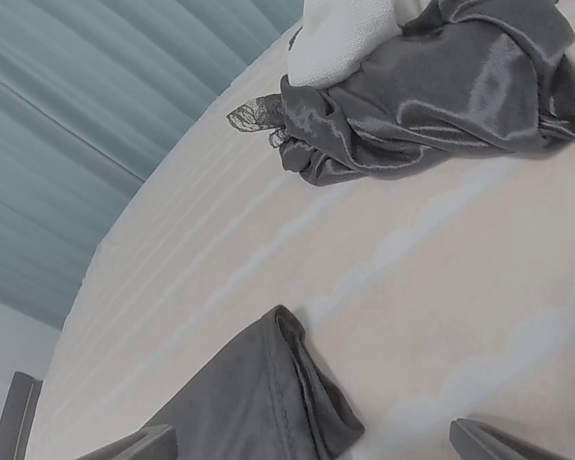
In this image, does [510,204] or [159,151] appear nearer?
[510,204]

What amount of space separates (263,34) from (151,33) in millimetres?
489

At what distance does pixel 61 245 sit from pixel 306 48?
205.5 cm

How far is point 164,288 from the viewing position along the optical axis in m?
0.352

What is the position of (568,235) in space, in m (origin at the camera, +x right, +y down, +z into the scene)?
(0.109, -0.002, 0.090)

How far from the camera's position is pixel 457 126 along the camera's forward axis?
13.4cm

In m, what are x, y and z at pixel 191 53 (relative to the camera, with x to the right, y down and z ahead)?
(-0.431, -0.799, 1.254)

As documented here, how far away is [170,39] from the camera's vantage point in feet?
3.932

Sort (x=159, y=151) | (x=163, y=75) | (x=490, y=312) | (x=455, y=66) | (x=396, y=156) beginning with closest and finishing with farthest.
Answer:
1. (x=490, y=312)
2. (x=455, y=66)
3. (x=396, y=156)
4. (x=163, y=75)
5. (x=159, y=151)

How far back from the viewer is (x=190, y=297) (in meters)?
0.284

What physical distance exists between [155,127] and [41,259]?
48.22 inches

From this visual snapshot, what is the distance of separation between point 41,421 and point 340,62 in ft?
3.480

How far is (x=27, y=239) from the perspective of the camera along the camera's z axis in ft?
5.193

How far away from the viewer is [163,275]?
381mm

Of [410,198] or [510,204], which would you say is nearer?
[510,204]

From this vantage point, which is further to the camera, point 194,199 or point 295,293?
point 194,199

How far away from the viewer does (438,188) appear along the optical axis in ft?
0.490

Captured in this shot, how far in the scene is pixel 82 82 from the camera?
1208 millimetres

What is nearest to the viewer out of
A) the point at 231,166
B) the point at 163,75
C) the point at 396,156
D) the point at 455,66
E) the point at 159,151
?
the point at 455,66

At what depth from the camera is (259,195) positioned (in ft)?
0.975

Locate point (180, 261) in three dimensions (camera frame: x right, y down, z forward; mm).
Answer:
(-131, 36, 359)

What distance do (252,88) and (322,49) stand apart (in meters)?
0.518

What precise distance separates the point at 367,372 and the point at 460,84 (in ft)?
0.476
